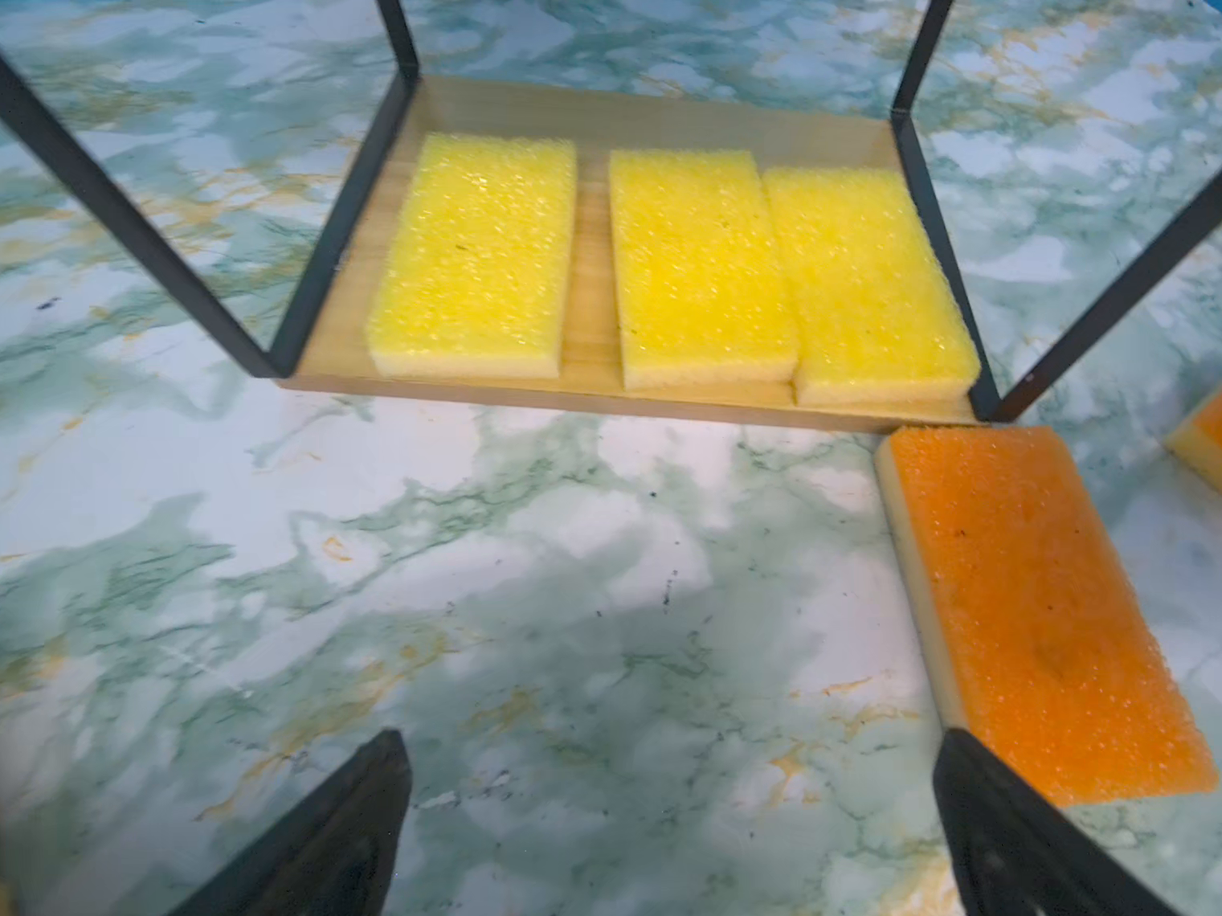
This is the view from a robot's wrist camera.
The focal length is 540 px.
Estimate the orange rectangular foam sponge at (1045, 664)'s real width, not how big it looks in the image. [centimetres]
~7.5 cm

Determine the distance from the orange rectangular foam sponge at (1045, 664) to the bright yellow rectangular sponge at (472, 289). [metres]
~0.231 m

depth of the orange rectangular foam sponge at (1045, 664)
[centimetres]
~17.1 cm

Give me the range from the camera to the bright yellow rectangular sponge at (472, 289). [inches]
~8.1 in

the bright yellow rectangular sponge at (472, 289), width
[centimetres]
~7.0 cm

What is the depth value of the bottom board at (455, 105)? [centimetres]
~29.6 cm

